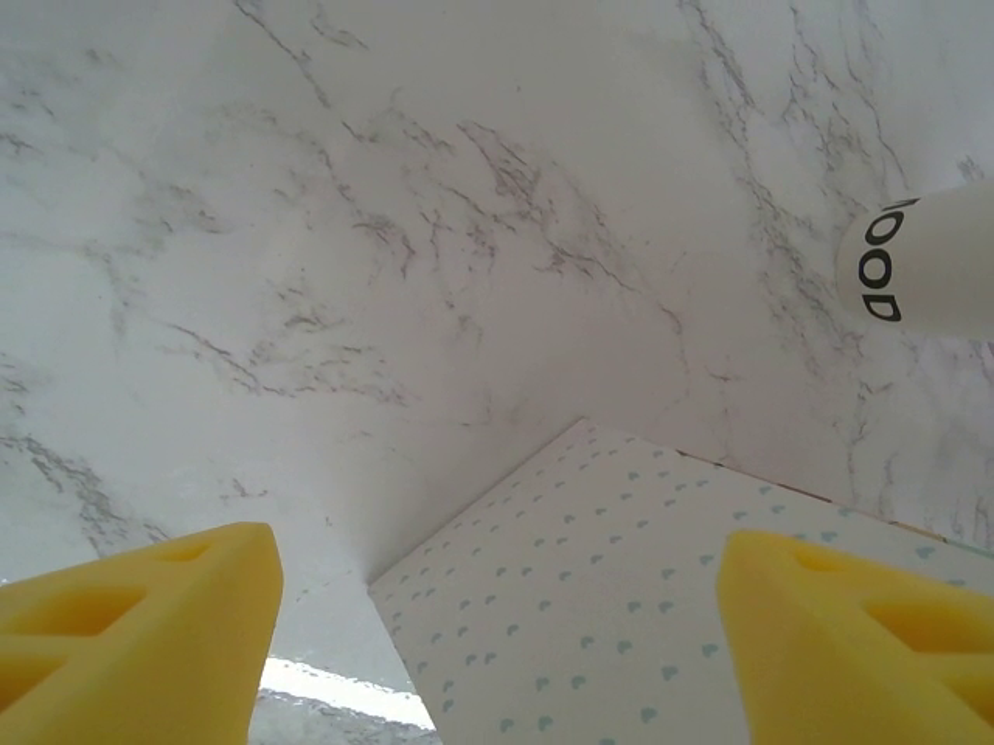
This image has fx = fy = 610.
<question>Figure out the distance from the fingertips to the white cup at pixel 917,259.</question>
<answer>0.274 m</answer>
